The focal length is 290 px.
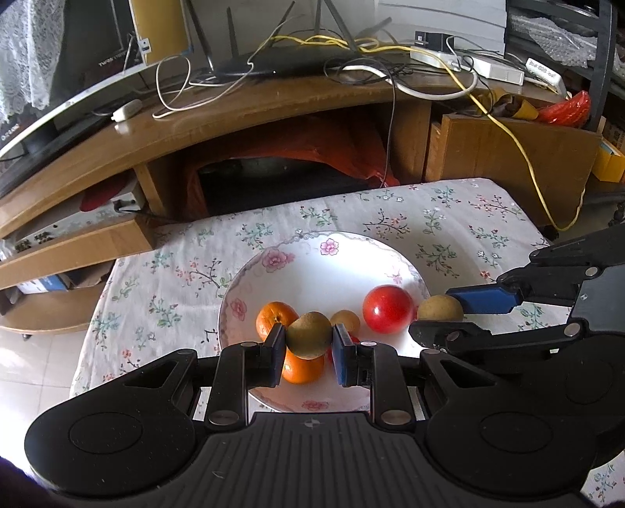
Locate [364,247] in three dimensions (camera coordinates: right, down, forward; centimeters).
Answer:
(5.0, -1.6, 27.7)

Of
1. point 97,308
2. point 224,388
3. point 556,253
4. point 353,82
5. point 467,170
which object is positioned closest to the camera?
point 224,388

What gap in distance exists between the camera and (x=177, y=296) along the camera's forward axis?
0.947 ft

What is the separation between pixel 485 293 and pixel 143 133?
15.55 inches

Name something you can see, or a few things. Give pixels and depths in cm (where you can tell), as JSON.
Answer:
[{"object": "small tan fruit", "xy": [345, 320]}, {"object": "big red fruit", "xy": [388, 308], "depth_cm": 21.4}, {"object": "white bowl", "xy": [332, 250], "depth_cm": 28.7}, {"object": "wooden TV stand", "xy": [273, 102], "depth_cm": 29.3}, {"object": "brown-green fruit", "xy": [308, 332], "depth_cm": 13.6}]

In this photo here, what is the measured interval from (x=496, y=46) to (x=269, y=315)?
2.844ft

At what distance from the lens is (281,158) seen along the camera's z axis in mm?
416

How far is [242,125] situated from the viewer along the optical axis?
0.949 ft

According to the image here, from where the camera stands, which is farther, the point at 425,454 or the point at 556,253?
the point at 556,253

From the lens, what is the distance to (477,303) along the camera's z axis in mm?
155

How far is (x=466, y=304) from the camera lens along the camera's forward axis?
162mm

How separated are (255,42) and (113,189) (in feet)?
1.436

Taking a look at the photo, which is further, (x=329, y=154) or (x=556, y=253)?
(x=329, y=154)

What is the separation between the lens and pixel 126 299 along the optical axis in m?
0.287

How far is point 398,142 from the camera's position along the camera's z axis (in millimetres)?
477

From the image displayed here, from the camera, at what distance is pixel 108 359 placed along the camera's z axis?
234 mm

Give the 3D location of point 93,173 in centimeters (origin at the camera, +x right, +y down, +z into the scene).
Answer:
(-25.2, -10.5, 25.6)

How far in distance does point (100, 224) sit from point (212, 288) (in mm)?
195
